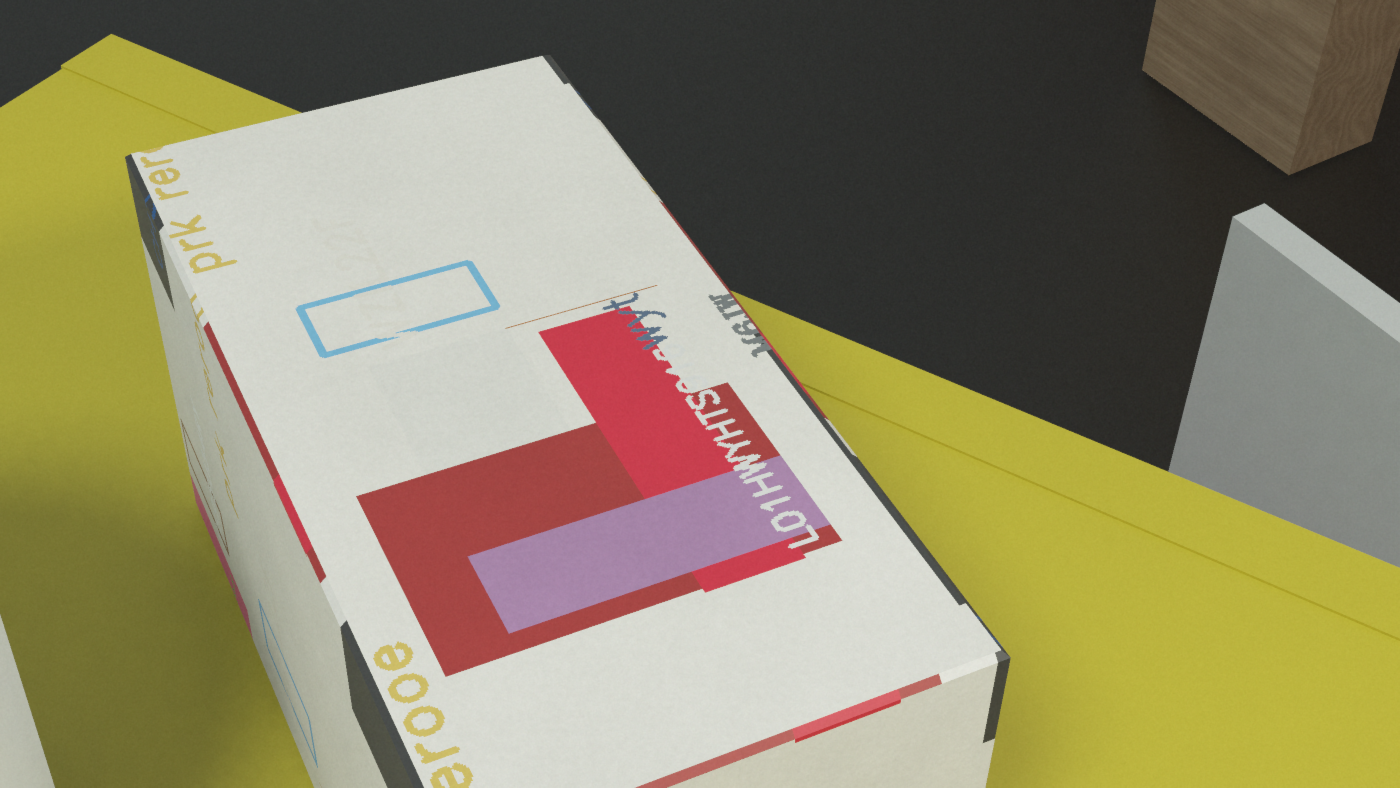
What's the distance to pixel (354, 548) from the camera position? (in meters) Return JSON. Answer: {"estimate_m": 0.223}
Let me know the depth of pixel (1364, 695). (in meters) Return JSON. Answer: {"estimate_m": 0.300}
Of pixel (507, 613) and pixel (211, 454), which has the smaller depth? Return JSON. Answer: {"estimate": "pixel (507, 613)"}
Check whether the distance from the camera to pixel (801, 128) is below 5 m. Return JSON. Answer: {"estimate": true}
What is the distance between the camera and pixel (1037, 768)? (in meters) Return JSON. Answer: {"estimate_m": 0.289}
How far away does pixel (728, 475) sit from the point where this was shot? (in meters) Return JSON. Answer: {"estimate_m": 0.233}
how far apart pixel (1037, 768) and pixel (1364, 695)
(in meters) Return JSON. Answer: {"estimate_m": 0.053}
